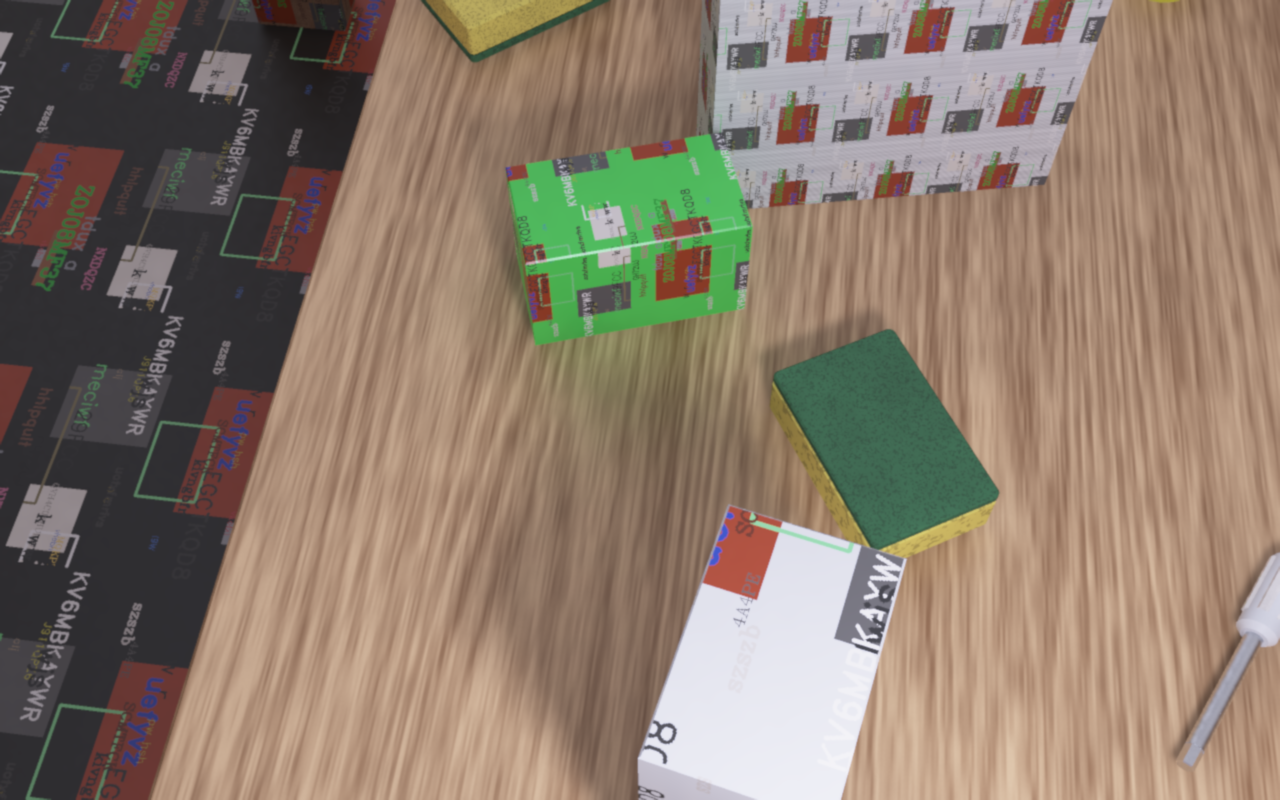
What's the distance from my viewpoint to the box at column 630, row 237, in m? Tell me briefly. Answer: Roughly 0.698 meters.
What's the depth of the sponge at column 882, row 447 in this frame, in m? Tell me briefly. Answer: Looks like 0.681 meters.
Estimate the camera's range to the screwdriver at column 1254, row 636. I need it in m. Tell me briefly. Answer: 0.647 meters or so.
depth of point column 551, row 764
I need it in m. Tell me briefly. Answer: Around 0.632 meters.
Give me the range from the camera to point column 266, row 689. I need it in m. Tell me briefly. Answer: I'd estimate 0.651 meters.
